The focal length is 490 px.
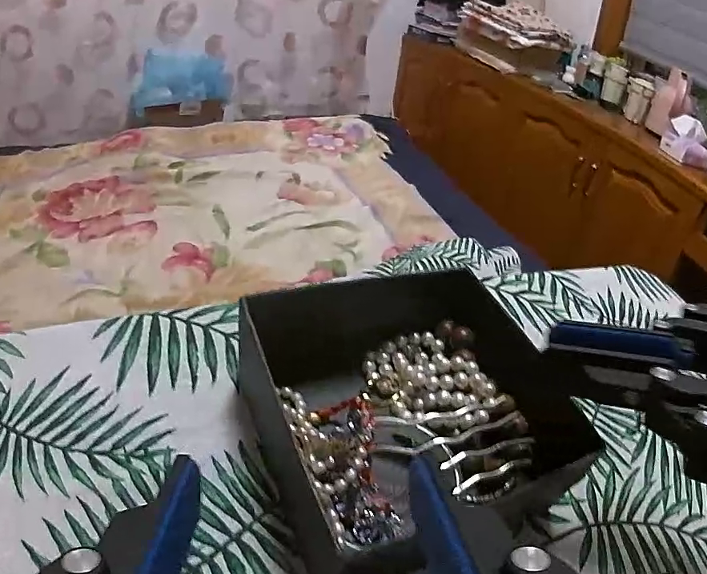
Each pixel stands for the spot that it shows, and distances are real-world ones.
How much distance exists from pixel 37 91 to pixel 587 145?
1.94 meters

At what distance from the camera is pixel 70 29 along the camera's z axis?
56.96 inches

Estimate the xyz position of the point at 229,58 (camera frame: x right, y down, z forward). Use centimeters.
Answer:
(-47.9, -94.1, 181.1)

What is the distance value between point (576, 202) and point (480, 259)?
86.3 cm

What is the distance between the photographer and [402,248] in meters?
0.93

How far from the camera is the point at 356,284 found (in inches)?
9.48

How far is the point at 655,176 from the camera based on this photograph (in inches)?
44.85

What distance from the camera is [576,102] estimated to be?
55.96 inches

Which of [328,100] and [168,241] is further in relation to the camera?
[328,100]

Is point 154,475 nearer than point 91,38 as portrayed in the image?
Yes

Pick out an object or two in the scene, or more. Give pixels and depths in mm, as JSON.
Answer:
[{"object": "palm-print cloth", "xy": [4, 438], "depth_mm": 193}, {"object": "jewelry", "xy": [404, 406], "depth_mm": 239}, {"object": "black box", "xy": [300, 318], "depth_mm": 235}]

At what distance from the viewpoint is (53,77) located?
1.52 metres

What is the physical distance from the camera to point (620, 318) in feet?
1.20

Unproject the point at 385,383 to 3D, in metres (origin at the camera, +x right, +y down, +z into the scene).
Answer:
(0.017, 0.050, 0.255)

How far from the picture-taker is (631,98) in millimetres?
1413

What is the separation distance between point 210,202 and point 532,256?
677 millimetres

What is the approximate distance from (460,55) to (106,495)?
195.0 cm

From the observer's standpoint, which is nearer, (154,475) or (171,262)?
(154,475)
